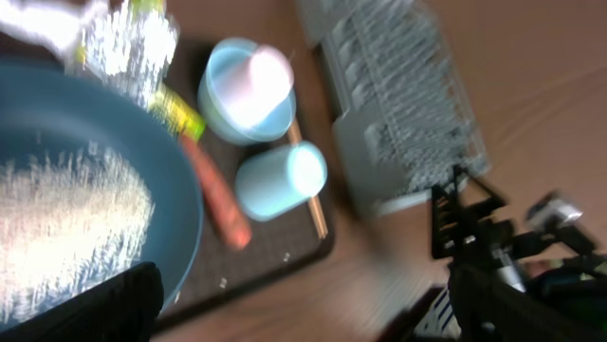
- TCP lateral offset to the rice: 7.0 inches to the left.
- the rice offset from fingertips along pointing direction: 5.1 inches.
